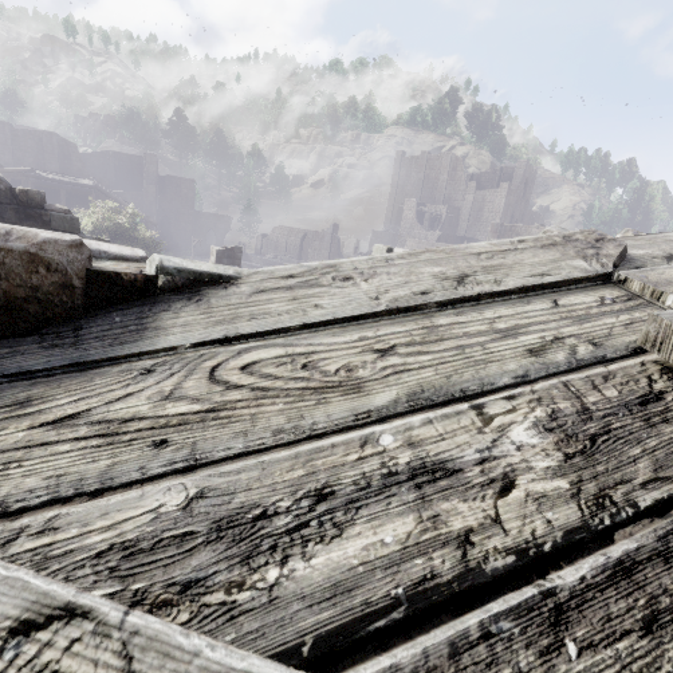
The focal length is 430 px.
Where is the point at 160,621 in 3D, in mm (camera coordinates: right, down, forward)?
(-300, 488, 710)

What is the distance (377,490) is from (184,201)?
245 ft

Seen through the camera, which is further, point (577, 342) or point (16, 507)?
point (577, 342)

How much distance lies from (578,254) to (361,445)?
2116mm

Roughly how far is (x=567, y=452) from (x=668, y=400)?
0.58 metres

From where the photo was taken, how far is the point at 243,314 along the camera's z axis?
1837 mm

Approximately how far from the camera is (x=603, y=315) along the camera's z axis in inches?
81.8

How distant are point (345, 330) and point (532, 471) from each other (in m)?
0.92

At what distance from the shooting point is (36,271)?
167cm

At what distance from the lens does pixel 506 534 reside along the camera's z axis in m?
1.03

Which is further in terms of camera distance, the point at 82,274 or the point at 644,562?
the point at 82,274

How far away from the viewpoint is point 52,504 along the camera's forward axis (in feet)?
3.45

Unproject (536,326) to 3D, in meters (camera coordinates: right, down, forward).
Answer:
(0.92, -0.04, 1.95)

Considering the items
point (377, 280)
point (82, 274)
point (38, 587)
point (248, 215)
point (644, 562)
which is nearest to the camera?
point (38, 587)

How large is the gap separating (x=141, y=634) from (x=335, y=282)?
1.66 metres

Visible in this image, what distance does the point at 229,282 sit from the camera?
2.06 m

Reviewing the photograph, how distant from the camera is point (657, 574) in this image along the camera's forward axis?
3.12 ft

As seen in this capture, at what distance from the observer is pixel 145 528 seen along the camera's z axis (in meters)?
1.00

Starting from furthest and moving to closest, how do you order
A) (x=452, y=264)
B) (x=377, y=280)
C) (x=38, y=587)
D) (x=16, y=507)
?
(x=452, y=264)
(x=377, y=280)
(x=16, y=507)
(x=38, y=587)

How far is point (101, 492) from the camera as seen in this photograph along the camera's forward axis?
109cm

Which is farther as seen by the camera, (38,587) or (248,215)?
(248,215)

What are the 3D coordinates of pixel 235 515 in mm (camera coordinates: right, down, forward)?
(-250, 446, 1044)

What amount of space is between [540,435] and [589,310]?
1086 mm
